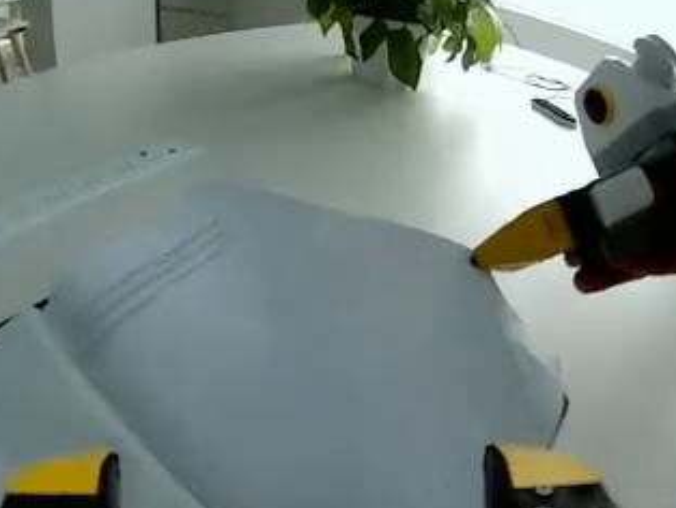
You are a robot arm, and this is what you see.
Say which is more distant from the camera: pixel (631, 453) or pixel (22, 298). Reply in plain English.

I think pixel (22, 298).

Work out how far pixel (364, 20) is from the camera's viewpoint. Answer in cm. Reply in plain English.

Looks like 68.1 cm.

Report the depth value at pixel (659, 401). Answer in cm. Reply in plain English.

About 26.8 cm.

Which is farther out, pixel (20, 136) or pixel (5, 399)? Reply in plain English.

Pixel (20, 136).

If I'm looking through this camera, how far away is pixel (636, 453) in cm? Reply in plain English.

Somewhere near 23.3 cm.

